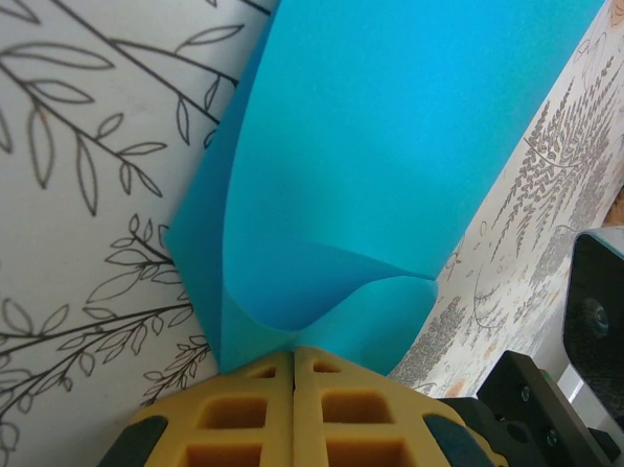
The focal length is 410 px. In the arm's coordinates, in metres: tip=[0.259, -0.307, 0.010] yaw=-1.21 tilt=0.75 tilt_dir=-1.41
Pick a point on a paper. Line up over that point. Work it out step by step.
Paper: at (405, 122)
Spot straight below the gripper: (286, 363)
Offset right in the image ≈ 0.032 m
Offset up in the image ≈ 0.050 m
Image right, in the arm's axes = (cos(yaw), sin(yaw)) = (cos(-1.21), sin(-1.21)) = (0.353, -0.936)
Image up, in the arm's axes = (-sin(yaw), cos(yaw)) = (0.936, 0.353)
Move = offset right * image right + offset up * image up = 0.032 * (0.353, -0.936) + 0.050 * (0.936, 0.353) = (0.058, -0.012) m
Goal = tip + move = (0.259, -0.307) + (0.058, -0.012) = (0.317, -0.319) m
Distance to move = sqrt(0.058^2 + (-0.012)^2) = 0.059 m
Already lined up (within 0.02 m)? 0.059 >= 0.02, so no
